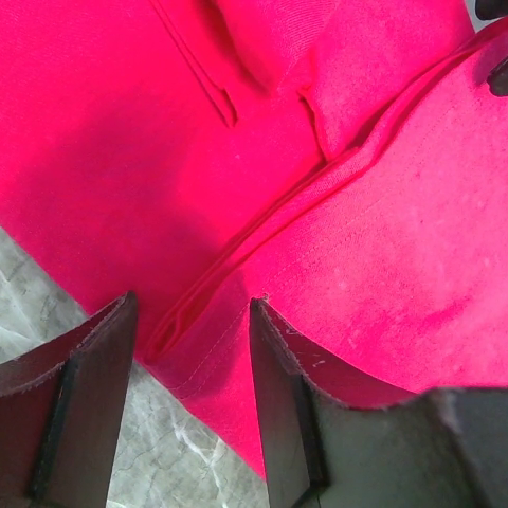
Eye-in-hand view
Measured sideways from the fingers, the position of the red cloth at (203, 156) is 4 millimetres right.
The approach-axis offset between the TCP and the red cloth is 43 millimetres.
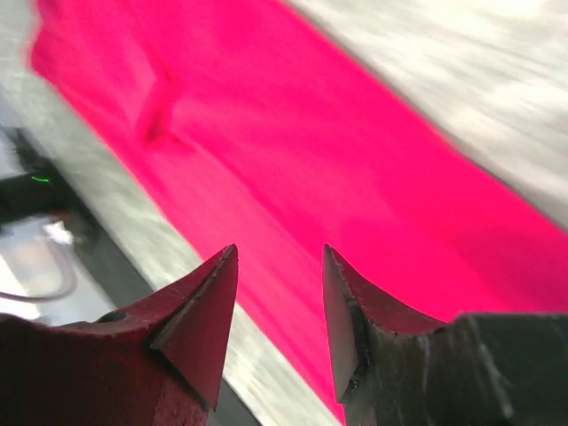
Measured sideways from the fingers, the position of the red cloth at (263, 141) is 14 millimetres left.
The approach-axis offset between the TCP and the red cloth is 100 millimetres.
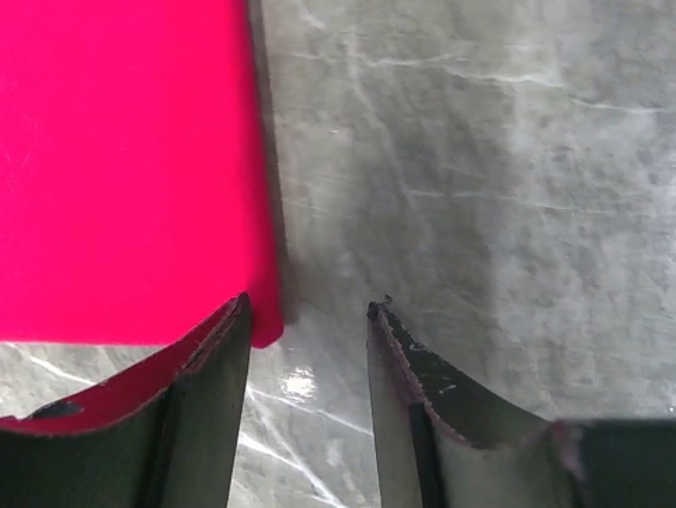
Measured sideways from the fingers, the position of the red cloth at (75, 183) is 76 millimetres left.
The approach-axis offset between the TCP and the red cloth is 45 millimetres.
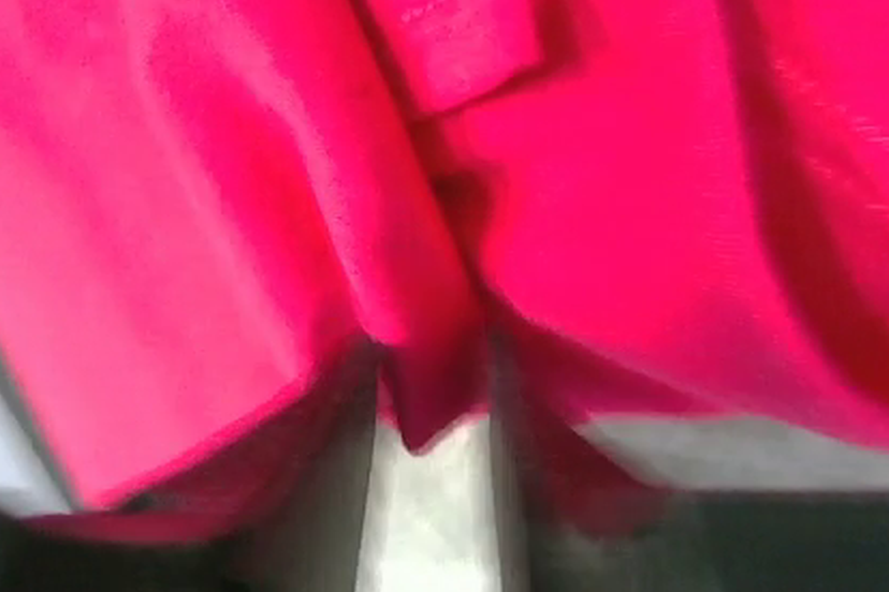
Measured sideways from the fingers, the position of the red cloth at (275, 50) is 24 millimetres left.
The approach-axis offset between the TCP and the red cloth is 27 millimetres.
